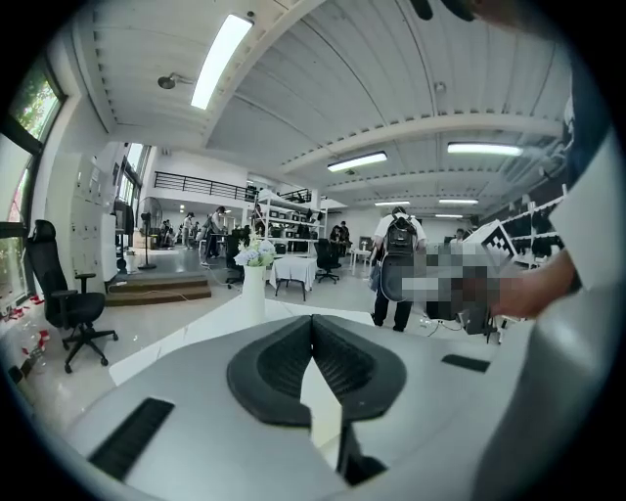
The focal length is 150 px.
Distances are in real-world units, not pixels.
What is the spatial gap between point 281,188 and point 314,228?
2.734 meters

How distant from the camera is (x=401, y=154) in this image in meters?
2.455

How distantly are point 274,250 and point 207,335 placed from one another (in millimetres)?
391

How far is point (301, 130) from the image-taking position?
85.29 inches

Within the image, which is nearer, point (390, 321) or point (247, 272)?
point (247, 272)

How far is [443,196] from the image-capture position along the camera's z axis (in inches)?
149.66

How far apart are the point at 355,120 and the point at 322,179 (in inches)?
100.16

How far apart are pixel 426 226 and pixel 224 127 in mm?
6549

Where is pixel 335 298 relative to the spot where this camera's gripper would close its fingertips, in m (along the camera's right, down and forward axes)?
(0.459, 0.956, 2.539)

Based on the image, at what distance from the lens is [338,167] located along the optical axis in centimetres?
276.8

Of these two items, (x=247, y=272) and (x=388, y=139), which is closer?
(x=247, y=272)

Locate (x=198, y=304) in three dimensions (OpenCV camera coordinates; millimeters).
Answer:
(-1698, 906, 1830)

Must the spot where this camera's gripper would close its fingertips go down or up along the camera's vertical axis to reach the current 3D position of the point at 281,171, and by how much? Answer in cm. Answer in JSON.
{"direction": "up", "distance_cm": 194.8}

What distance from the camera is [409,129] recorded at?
5.153 feet

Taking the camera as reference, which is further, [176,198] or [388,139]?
[176,198]

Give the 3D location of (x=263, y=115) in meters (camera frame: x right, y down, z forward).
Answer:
(-0.714, -1.992, 1.777)

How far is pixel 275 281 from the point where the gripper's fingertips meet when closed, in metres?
2.507

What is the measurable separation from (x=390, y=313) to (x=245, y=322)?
221.1 cm

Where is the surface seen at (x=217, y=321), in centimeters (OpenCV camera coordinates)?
(-36.6, 30.2, 48.9)

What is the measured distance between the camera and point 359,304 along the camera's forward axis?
240.7 cm

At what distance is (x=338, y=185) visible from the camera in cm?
460.8

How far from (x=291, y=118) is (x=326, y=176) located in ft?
7.625

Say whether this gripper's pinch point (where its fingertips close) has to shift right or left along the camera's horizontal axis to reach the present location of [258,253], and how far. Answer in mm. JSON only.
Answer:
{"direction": "left", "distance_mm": 189}

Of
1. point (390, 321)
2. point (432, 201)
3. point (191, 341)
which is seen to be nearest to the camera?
point (191, 341)

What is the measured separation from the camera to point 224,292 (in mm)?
2420

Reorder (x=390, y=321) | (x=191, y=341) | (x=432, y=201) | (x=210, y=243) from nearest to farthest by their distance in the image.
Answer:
(x=191, y=341)
(x=390, y=321)
(x=210, y=243)
(x=432, y=201)

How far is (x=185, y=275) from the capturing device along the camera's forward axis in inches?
92.06
